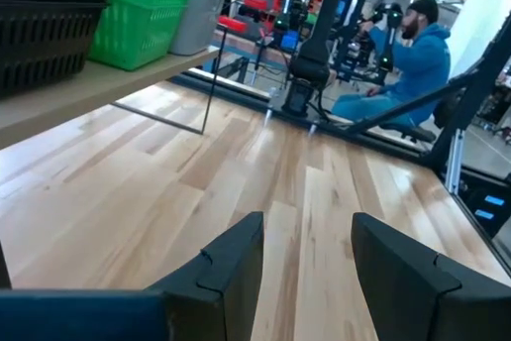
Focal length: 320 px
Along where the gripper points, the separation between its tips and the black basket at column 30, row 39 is 3 inches.
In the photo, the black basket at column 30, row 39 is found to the left of the gripper.
